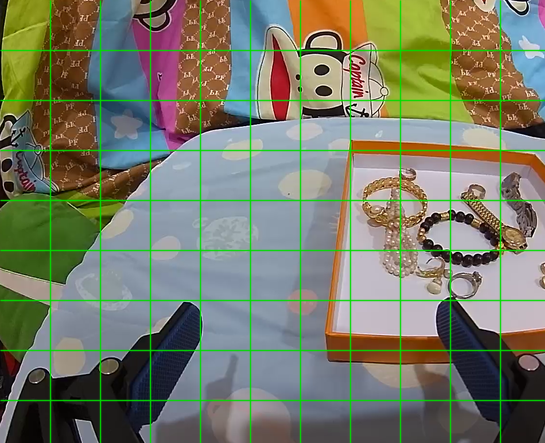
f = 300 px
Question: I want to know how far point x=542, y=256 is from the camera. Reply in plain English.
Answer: Point x=542, y=256 is at a depth of 0.160 m.

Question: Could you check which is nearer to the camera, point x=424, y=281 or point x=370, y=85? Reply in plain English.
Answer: Between point x=424, y=281 and point x=370, y=85, the one more in the foreground is point x=424, y=281.

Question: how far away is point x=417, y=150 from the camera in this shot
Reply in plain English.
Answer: Point x=417, y=150 appears at a camera distance of 0.261 m.

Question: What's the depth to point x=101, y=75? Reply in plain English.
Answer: The scene depth at point x=101, y=75 is 0.408 m.

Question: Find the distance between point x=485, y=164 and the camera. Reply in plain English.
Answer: The depth of point x=485, y=164 is 0.243 m.

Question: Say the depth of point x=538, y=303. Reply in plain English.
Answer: From the viewpoint of this photo, point x=538, y=303 is 0.134 m away.

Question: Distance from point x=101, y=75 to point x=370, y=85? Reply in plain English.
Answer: The Euclidean distance from point x=370, y=85 to point x=101, y=75 measures 0.463 m.

